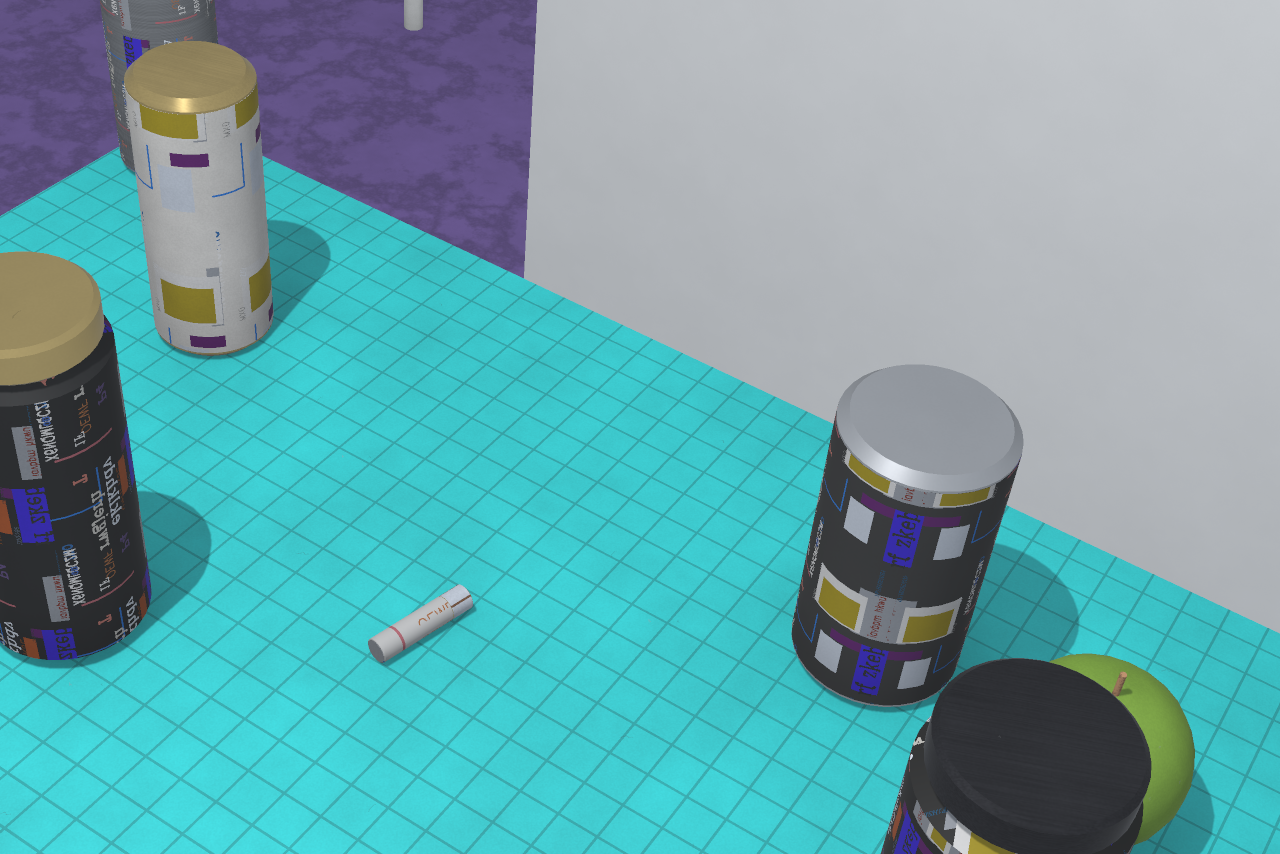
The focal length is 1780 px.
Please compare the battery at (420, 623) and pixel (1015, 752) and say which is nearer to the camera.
pixel (1015, 752)

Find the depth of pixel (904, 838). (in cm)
50.6 cm

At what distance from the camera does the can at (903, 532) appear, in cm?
61.6 cm

